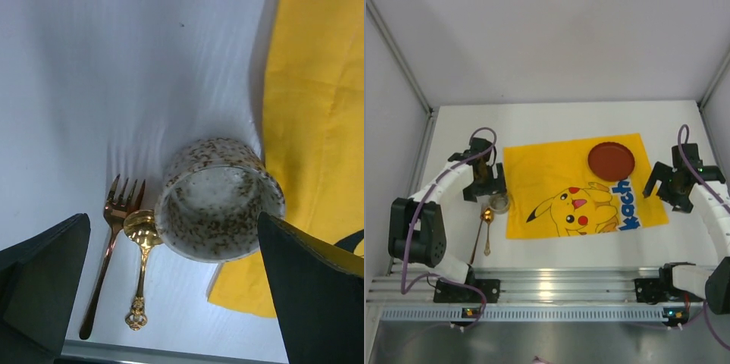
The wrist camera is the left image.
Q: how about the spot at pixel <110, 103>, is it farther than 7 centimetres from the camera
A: yes
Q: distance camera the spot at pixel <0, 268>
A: Measured from the camera, the spot at pixel <0, 268> is 7.8 centimetres away.
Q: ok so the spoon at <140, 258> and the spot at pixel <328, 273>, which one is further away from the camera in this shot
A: Given the spoon at <140, 258> and the spot at pixel <328, 273>, the farther one from the lens is the spoon at <140, 258>.
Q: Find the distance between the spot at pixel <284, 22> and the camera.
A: From the viewpoint of this photo, the spot at pixel <284, 22> is 14.6 centimetres away.
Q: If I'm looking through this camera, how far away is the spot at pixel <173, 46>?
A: The spot at pixel <173, 46> has a depth from the camera of 15.2 centimetres.
